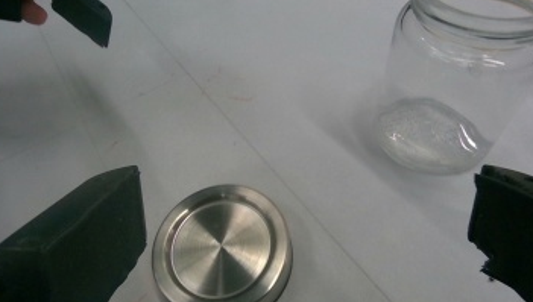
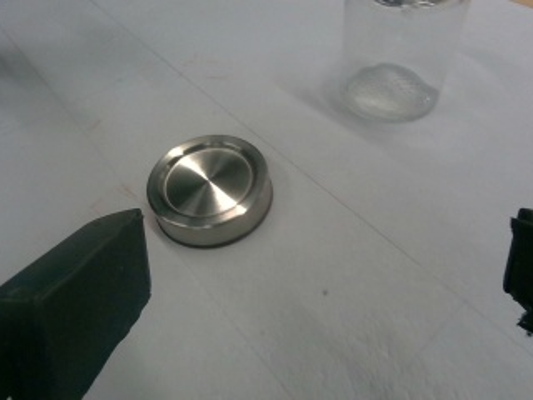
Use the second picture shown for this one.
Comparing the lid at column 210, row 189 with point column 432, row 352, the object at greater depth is the lid at column 210, row 189.
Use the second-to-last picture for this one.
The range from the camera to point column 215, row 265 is 16.3 cm.
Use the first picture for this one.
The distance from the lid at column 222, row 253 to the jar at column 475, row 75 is 15.0 cm.
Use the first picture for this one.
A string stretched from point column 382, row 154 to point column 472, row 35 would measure 9.5 cm.
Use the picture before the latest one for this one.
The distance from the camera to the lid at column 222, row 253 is 16.7 cm.
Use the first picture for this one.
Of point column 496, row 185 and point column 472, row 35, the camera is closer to point column 496, row 185.
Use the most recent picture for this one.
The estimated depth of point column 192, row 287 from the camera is 19.5 cm.
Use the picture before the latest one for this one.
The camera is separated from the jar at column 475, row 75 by 15.3 cm.
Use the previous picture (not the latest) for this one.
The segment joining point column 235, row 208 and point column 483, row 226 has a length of 12.4 cm.
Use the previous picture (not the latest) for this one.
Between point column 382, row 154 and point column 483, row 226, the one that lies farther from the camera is point column 382, row 154.
